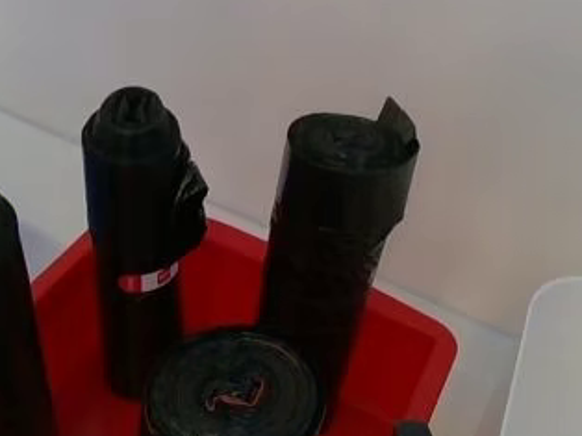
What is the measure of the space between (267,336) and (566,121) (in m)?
0.22

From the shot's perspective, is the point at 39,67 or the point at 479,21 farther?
the point at 39,67

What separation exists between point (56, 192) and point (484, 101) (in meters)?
0.27

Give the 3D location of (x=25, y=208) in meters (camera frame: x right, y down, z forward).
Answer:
(-0.170, -0.006, 0.453)

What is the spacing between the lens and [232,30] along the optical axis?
0.40 m

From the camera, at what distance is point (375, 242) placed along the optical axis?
27.4 cm

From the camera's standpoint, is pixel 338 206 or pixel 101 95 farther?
pixel 101 95

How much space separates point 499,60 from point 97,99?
10.07 inches

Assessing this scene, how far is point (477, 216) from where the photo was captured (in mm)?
397

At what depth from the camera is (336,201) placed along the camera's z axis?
10.11 inches

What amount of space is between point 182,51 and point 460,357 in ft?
0.77

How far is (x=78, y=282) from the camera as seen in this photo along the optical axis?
0.33 metres

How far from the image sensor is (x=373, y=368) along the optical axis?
1.138 ft

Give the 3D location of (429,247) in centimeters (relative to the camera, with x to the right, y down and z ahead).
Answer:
(7.7, 1.7, 42.3)

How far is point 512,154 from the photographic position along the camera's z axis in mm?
369

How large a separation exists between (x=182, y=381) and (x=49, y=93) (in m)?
0.36

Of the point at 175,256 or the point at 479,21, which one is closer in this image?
the point at 175,256

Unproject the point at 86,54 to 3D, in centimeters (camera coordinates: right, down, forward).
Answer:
(-12.9, -10.3, 45.2)

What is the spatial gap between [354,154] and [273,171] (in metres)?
0.19

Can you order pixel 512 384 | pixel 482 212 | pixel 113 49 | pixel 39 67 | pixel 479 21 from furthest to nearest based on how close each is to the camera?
pixel 39 67
pixel 113 49
pixel 482 212
pixel 479 21
pixel 512 384

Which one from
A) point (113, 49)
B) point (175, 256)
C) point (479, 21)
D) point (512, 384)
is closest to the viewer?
point (512, 384)

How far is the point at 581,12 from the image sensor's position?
1.041ft

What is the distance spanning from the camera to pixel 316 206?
0.856 ft
